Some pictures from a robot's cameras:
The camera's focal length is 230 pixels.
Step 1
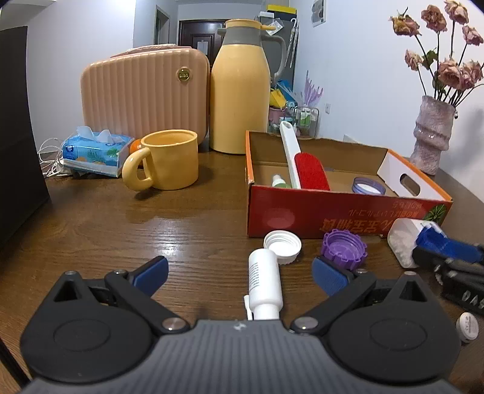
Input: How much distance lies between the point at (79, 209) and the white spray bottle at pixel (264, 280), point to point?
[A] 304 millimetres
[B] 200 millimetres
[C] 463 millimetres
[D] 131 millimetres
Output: [A] 304 millimetres
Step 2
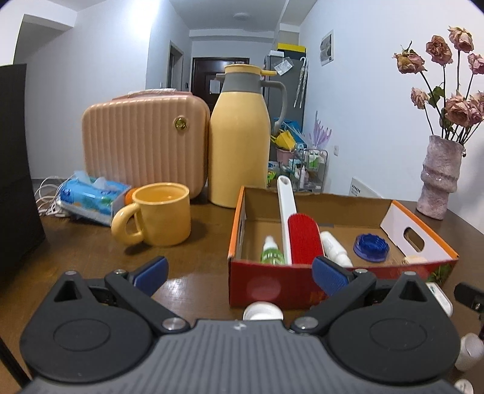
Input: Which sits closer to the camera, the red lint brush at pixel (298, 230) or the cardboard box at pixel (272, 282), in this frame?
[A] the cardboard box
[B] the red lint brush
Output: [A] the cardboard box
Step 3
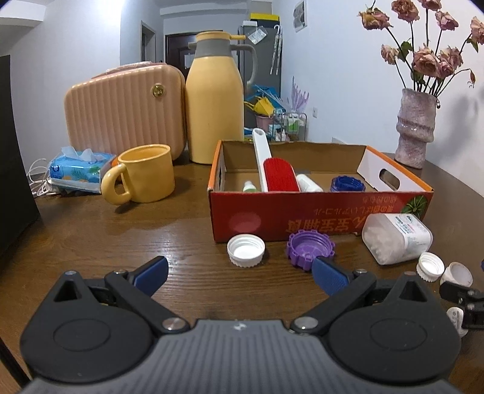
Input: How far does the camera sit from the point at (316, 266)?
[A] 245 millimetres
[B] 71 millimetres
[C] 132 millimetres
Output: [C] 132 millimetres
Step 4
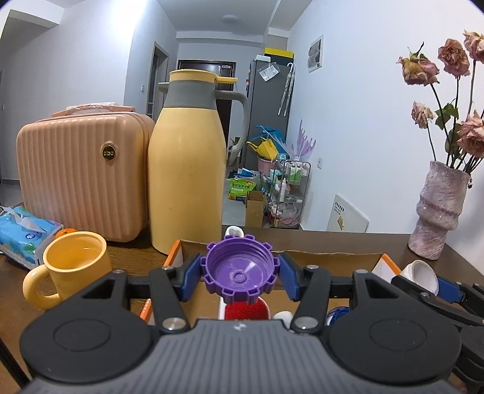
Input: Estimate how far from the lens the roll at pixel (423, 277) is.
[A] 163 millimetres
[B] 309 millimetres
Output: [A] 163 millimetres
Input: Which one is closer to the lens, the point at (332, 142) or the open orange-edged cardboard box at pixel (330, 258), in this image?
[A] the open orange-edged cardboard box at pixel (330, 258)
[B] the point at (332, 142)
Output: [A] the open orange-edged cardboard box at pixel (330, 258)
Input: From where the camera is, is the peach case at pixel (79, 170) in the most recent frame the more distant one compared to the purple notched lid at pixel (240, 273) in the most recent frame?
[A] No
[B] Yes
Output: [B] Yes
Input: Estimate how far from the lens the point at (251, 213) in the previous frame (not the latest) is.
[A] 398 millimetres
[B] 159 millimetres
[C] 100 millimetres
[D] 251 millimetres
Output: [D] 251 millimetres
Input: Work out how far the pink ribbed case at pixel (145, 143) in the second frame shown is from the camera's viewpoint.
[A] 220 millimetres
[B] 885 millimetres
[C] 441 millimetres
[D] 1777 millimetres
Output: [C] 441 millimetres
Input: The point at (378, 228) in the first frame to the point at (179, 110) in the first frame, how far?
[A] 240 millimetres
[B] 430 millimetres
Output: [B] 430 millimetres
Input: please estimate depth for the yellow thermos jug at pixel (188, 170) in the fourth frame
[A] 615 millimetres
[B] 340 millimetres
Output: [B] 340 millimetres
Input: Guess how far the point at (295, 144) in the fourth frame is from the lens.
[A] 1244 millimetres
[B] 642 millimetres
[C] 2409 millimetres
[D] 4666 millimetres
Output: [C] 2409 millimetres
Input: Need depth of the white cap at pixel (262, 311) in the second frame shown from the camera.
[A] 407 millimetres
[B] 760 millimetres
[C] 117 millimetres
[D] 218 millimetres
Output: [D] 218 millimetres
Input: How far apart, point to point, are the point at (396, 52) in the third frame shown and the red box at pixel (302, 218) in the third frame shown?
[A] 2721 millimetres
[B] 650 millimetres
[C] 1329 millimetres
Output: [B] 650 millimetres
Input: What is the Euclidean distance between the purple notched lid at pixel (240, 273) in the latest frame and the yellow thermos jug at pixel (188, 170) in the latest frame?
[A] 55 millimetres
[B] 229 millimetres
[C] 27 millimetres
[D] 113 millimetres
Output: [B] 229 millimetres
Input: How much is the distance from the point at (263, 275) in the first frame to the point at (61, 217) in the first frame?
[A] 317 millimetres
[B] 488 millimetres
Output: [A] 317 millimetres
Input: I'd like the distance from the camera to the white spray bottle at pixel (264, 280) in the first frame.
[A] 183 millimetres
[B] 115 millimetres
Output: [A] 183 millimetres
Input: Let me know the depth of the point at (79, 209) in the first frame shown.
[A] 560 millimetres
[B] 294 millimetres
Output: [B] 294 millimetres
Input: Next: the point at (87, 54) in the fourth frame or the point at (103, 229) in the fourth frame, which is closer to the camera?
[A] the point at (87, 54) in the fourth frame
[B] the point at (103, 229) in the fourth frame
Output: [B] the point at (103, 229) in the fourth frame
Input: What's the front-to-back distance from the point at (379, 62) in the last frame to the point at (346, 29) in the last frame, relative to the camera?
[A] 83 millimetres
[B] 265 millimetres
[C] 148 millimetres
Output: [B] 265 millimetres
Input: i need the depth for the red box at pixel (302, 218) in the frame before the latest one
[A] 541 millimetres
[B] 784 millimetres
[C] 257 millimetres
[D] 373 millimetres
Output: [C] 257 millimetres
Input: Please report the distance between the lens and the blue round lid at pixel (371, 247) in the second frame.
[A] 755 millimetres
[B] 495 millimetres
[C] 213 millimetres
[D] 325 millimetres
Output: [D] 325 millimetres
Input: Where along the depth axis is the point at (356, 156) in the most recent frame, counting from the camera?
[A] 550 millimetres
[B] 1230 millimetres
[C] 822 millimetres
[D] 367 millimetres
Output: [B] 1230 millimetres
